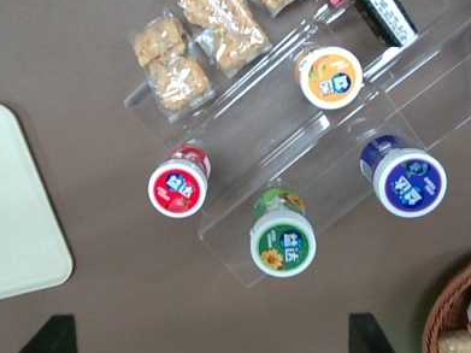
How far do the fingertips need to slide left or right to match up with the green gum @ (283, 239) in mm?
39 right
What's the remaining forward stroke to the green gum @ (283, 239) in mm?
226
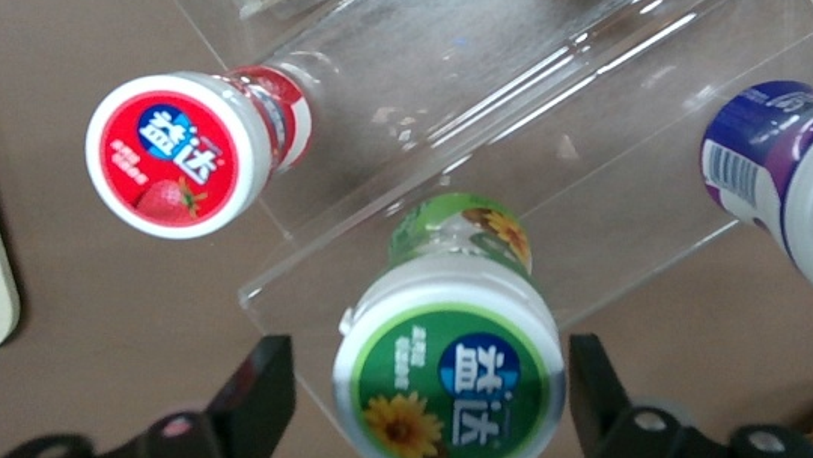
How far do the fingertips need to slide left or right to match up with the green gum @ (452, 386) in mm?
5 right
